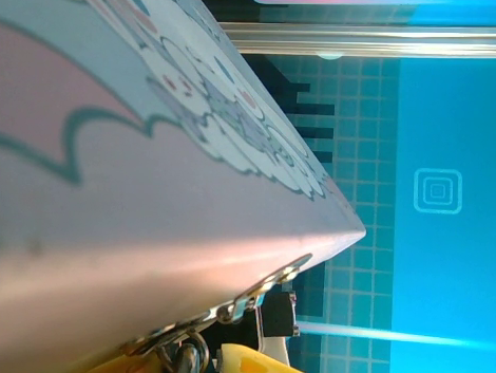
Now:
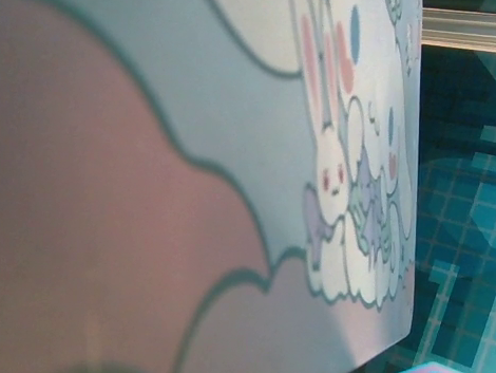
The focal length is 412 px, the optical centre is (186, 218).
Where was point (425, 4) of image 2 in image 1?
[217, 19]
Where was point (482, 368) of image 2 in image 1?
[330, 314]
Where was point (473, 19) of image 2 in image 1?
[256, 29]
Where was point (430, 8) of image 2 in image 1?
[221, 22]
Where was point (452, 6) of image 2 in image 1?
[238, 19]
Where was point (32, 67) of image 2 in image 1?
out of view
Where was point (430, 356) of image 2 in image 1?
hidden
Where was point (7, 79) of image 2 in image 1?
out of view
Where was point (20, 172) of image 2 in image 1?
out of view
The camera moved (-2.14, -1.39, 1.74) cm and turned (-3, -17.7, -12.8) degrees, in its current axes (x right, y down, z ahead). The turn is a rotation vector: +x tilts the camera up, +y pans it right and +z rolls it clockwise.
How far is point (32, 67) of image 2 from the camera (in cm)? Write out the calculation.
Match in image 1: out of view, so can't triangulate
Estimated depth ≈ 3.7 cm
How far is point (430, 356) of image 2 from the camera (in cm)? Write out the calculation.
Match in image 1: hidden, so can't triangulate
Estimated depth ≈ 60.2 cm
